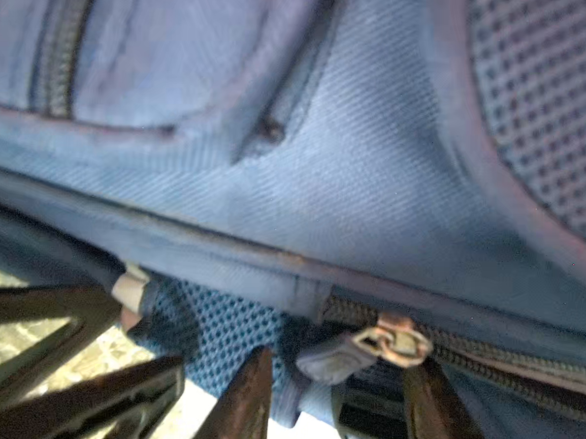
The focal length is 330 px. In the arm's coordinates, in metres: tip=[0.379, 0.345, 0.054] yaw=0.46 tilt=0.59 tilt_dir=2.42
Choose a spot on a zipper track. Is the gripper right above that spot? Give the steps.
Zipper track: pixel (344, 311)
Going straight down, the gripper lands at: (331, 361)
Error right in the picture ≈ 0.006 m
Error up in the picture ≈ 0.016 m
Picture right, in the arm's axes = (cos(yaw), sin(yaw)) = (cos(0.46), sin(0.46)) = (0.896, 0.444)
Picture up, in the arm's axes = (-sin(yaw), cos(yaw)) = (-0.444, 0.896)
Move = error right × picture right + error up × picture up = 0.006 × (0.896, 0.444) + 0.016 × (-0.444, 0.896) = (-0.002, 0.017) m
Goal = tip + move = (0.379, 0.345) + (-0.002, 0.017) = (0.377, 0.362) m
Length of the move = √((-0.002)² + 0.017²) = 0.017 m
Lined up (within 0.02 m)? 0.017 < 0.02, so yes
